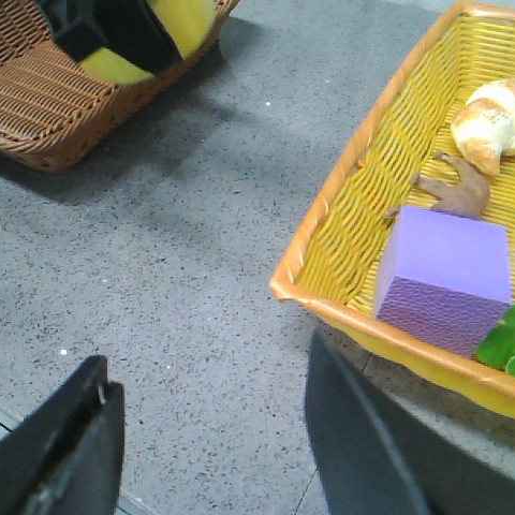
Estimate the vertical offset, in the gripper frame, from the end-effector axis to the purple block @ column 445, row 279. 4.8 cm down
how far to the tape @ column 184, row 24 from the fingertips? 27.7 cm
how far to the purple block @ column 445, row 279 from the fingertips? 21.7 cm
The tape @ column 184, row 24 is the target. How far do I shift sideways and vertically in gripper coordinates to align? 1.5 cm left, then 8.4 cm up
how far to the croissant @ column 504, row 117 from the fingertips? 40.1 cm
